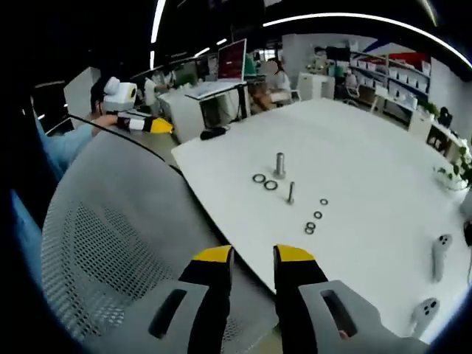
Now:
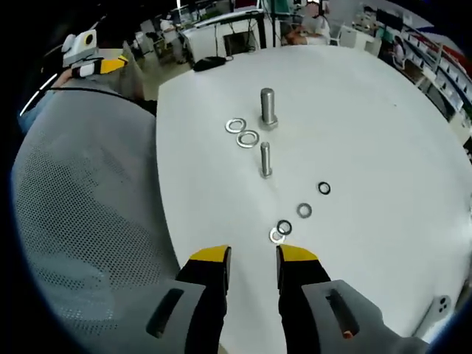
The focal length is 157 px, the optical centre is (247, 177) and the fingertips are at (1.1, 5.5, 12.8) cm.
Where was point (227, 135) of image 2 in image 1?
[254, 184]
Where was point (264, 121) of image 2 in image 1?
[278, 173]
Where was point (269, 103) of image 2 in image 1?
[281, 162]
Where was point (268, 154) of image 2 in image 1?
[293, 189]
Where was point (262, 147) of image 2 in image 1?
[292, 184]
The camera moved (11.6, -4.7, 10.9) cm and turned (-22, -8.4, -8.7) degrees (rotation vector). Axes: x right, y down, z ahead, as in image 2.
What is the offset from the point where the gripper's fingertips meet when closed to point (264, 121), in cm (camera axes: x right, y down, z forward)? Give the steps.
In image 1: (278, 173)
Lens distortion: small
Without the rotation = (278, 173) rotated by (22, 8.4, 8.7) degrees = (312, 115)
Shift in x = 312 - 264 = 48 px
Pixels from centre = 312 - 247 = 65 px
Depth = (focal length * move right - pixels from centre * move ahead) / shift = (157 * 11.6 - 65 * 10.9) / 48 = (1821.2 - 708.5) / 48 = 1112.7 / 48 = 23.2 cm
Right of the camera ~ 2.6 cm
Down from the camera ~ -8.7 cm
Offset = (right, down, depth) - fingertips = (2.6, -8.7, 23.2) - (1.1, 5.5, 12.8) = (1.5, -14.2, 10.4) cm
Between the fingers? no
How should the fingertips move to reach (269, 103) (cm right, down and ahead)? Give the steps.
In image 1: (281, 162)
Lens distortion: small
Without the rotation = (281, 162) rotated by (22, 8.4, 8.7) degrees = (319, 102)
Shift in x = 319 - 269 = 50 px
Pixels from centre = 319 - 247 = 72 px
Depth = (focal length * move right - pixels from centre * move ahead) / shift = (157 * 11.6 - 72 * 10.9) / 50 = (1821.2 - 784.8) / 50 = 1036.4 / 50 = 20.7 cm
Right of the camera ~ 3.2 cm
Down from the camera ~ -10.6 cm
Offset = (right, down, depth) - fingertips = (3.2, -10.6, 20.7) - (1.1, 5.5, 12.8) = (2.1, -16.1, 7.9) cm
Between the fingers? no
